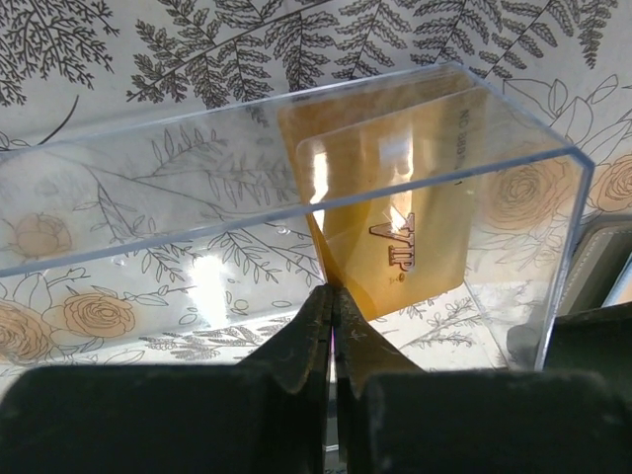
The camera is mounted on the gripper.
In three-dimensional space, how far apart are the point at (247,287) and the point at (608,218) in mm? 151 mm.
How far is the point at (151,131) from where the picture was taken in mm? 131 mm.
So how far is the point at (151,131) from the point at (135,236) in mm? 41 mm.
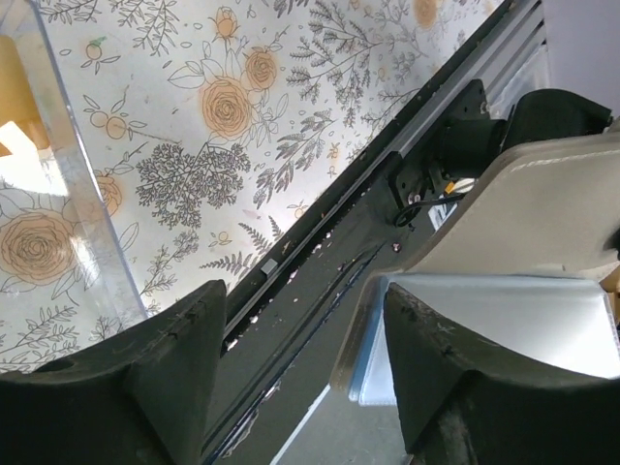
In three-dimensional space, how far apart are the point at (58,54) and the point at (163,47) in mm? 59 mm.
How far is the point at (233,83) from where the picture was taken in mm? 293 mm.
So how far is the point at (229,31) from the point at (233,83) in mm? 34 mm.
